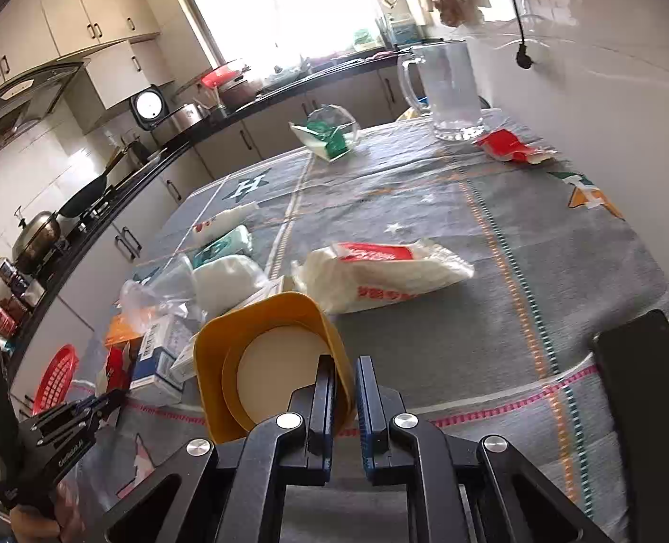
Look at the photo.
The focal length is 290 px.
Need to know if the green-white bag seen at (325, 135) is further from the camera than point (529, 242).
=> Yes
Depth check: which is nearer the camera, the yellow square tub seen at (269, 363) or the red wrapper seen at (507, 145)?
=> The yellow square tub
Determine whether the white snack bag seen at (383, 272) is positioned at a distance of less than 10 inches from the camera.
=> Yes
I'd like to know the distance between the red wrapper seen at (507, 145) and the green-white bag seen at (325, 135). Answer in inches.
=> 11.5 inches
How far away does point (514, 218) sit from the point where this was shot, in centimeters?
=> 22.2 centimeters
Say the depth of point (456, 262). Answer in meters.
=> 0.192 meters
